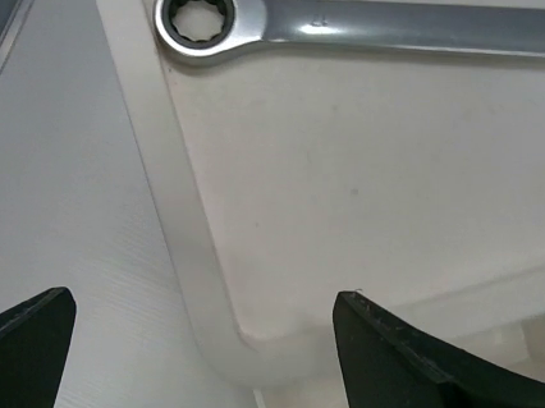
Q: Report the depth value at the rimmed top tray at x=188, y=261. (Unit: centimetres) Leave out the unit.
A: 16.7
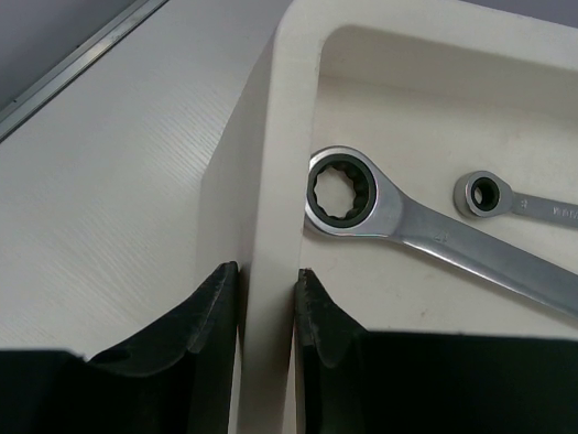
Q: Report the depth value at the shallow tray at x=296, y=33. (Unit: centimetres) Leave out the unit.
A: 12.2
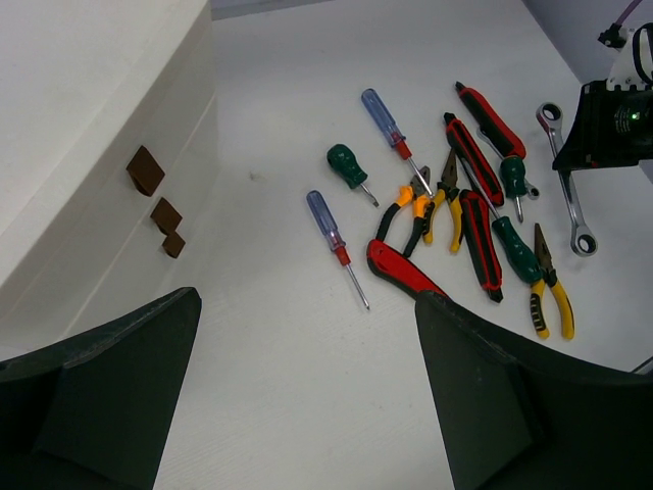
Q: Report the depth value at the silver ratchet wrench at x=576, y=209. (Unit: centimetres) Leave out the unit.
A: 56.2
